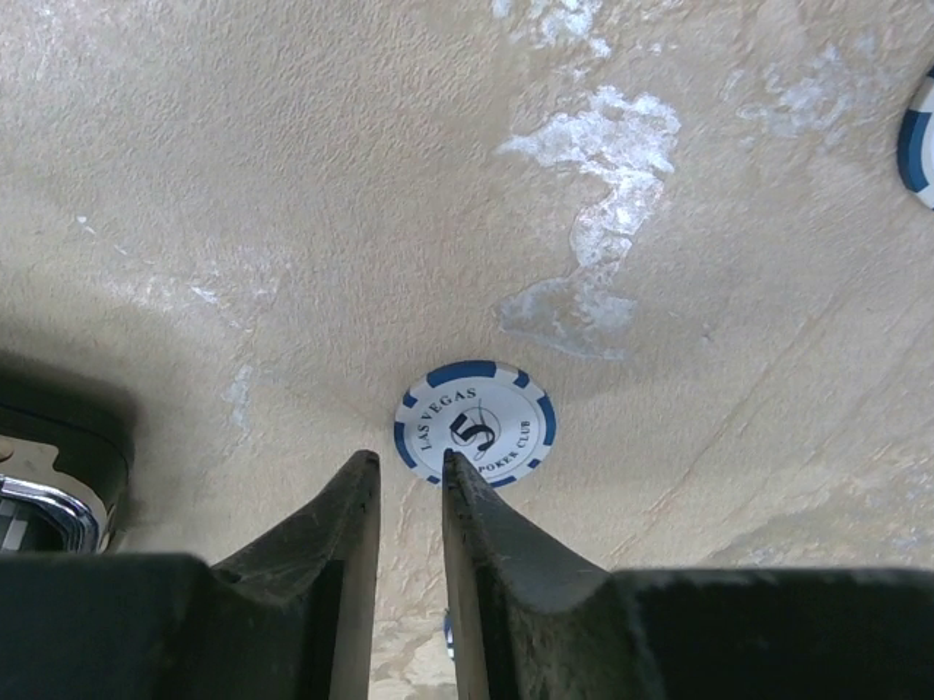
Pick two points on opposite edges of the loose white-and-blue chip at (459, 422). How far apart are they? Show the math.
Physical size: about 4.0 cm
Edge pixels: (394, 421), (558, 425)
Apparent size = sqrt((558 - 394)^2 + (425 - 421)^2) = 164 px
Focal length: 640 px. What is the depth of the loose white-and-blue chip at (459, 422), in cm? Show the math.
Depth = focal length * physical size / apparent size = 640 * 4.0 / 164 = 15.6 cm
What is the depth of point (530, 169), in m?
0.123
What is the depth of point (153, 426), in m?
0.160
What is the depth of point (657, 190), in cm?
12.5
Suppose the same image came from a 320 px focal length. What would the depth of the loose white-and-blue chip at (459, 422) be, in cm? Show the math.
Depth = focal length * physical size / apparent size = 320 * 4.0 / 164 = 7.8 cm
